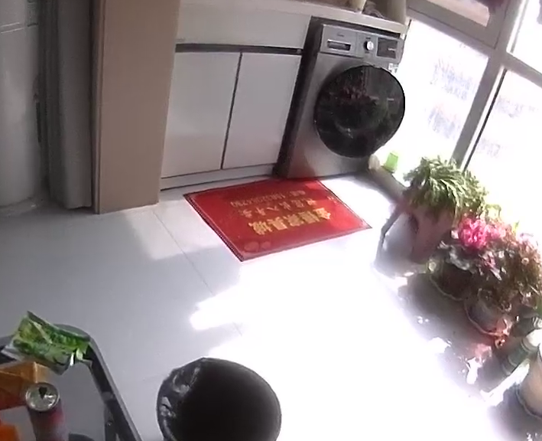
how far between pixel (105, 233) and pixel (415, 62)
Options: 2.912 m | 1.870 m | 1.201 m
1.870 m
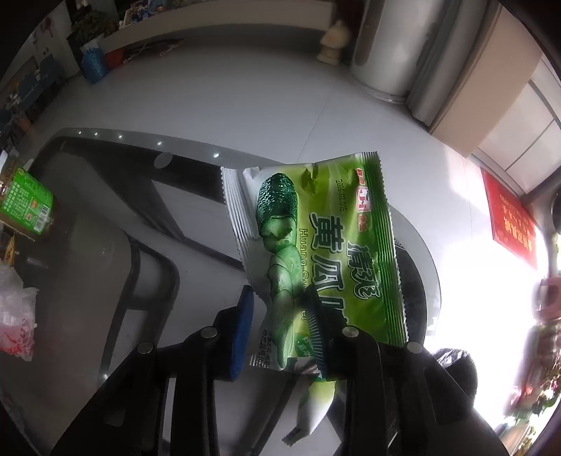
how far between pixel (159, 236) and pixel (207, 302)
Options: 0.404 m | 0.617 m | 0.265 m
0.265 m
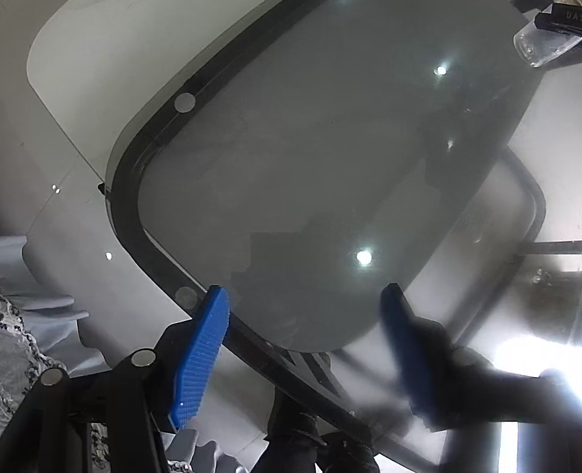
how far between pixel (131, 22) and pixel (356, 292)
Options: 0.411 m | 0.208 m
0.411 m
